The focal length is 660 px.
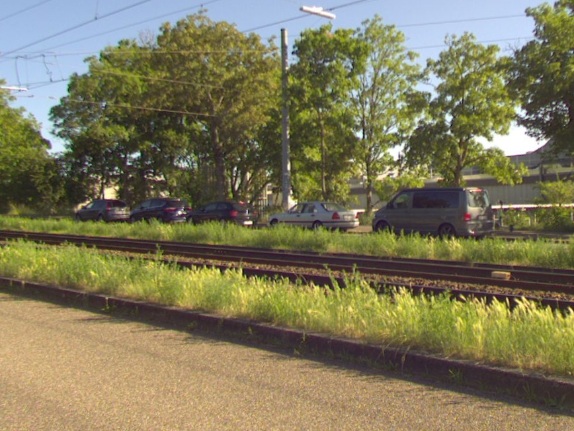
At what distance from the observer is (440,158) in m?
33.8

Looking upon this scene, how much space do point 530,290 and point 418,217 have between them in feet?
43.8

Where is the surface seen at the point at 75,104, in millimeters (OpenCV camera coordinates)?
(-14544, -7470, 47306)

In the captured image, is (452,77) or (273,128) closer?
(452,77)

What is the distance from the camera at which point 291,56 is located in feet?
122

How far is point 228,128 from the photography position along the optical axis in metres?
42.8

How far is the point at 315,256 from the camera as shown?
1702cm

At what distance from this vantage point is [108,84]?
48.5 meters

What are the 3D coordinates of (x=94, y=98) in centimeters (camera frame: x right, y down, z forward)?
(-1366, -812, 4870)

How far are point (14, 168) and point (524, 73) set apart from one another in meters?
55.2

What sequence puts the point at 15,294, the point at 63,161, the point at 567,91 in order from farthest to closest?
the point at 63,161, the point at 567,91, the point at 15,294

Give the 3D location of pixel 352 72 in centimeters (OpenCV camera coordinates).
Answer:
(379, -790, 3715)

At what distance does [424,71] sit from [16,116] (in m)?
49.0

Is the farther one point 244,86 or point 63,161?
point 63,161

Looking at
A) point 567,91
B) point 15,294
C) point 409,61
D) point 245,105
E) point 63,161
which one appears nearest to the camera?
point 15,294

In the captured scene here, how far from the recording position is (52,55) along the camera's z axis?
29.8 meters

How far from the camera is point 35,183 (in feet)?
215

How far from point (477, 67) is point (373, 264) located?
21.7m

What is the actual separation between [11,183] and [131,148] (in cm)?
2642

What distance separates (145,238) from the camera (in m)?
23.6

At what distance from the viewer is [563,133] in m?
24.4

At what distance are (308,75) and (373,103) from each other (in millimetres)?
4748
